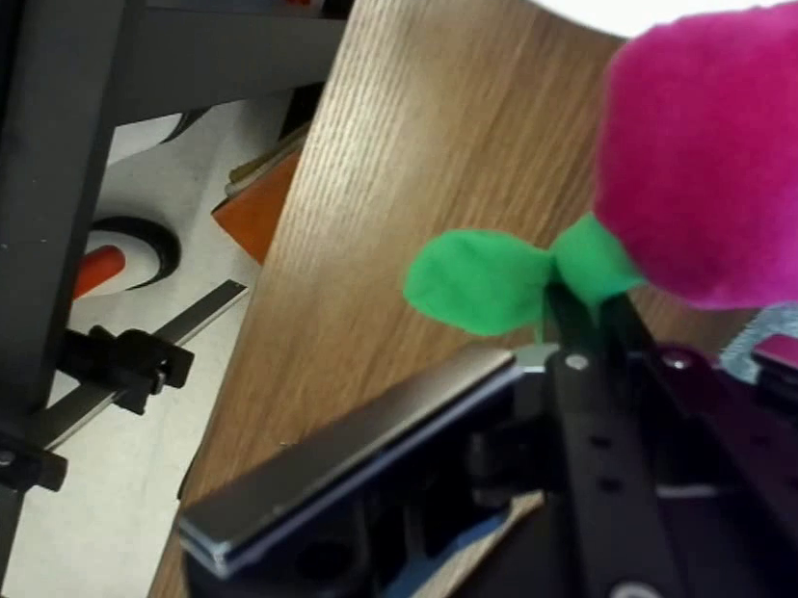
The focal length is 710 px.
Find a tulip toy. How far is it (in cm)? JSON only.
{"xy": [765, 135], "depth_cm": 12.0}
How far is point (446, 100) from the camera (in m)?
0.286
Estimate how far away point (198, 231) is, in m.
1.009
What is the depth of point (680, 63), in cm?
12.8
